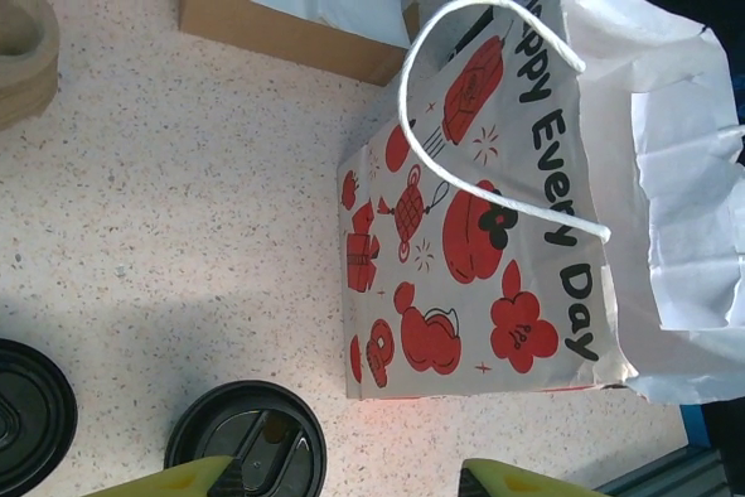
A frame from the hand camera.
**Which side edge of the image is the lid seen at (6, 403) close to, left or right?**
left

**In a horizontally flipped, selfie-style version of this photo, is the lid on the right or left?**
right

